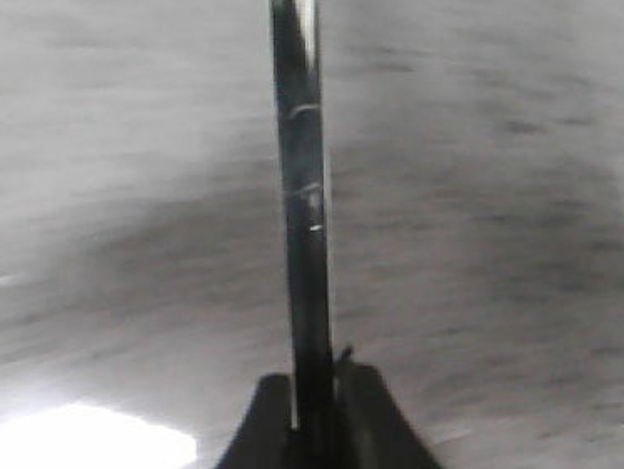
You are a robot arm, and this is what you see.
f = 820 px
the surface at (524, 166) depth (from camera) (m) = 0.161
line length the surface at (42, 394) to the surface at (142, 373) (m) = 0.019
range to the surface at (167, 446) (m) = 0.161
distance the surface at (204, 286) to the surface at (511, 389) (m) = 0.064
the surface at (142, 373) z-depth (m) = 0.160
depth reading for the surface at (204, 286) (m) = 0.159
